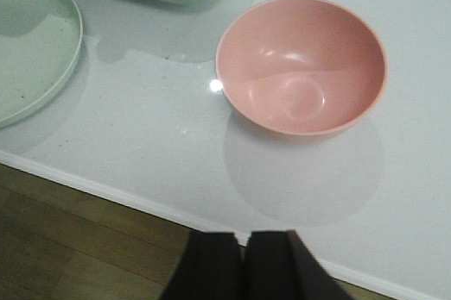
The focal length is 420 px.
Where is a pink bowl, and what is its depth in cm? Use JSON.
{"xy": [301, 63], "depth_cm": 39.5}
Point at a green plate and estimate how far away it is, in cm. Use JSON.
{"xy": [22, 22], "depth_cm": 42.3}
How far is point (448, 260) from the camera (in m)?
0.325
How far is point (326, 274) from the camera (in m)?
0.088
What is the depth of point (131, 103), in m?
0.388
